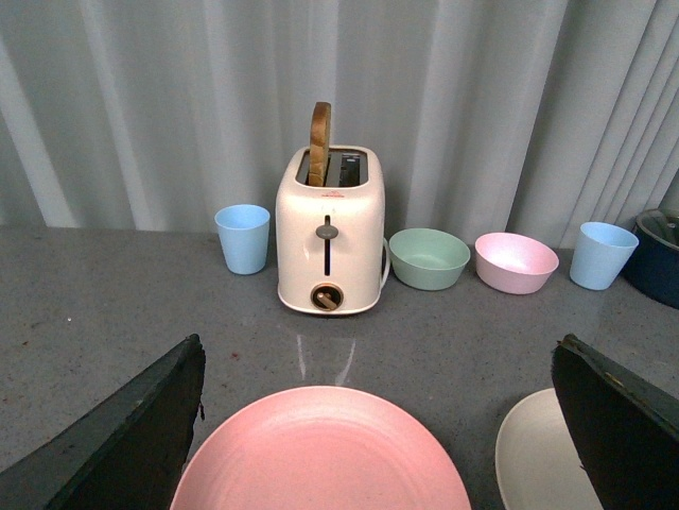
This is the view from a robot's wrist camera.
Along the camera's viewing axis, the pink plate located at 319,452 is 393 mm out.
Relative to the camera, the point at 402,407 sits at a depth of 442 mm.
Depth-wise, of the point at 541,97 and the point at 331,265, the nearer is the point at 331,265.
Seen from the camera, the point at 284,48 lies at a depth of 606 mm.
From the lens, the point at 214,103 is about 616 mm away.
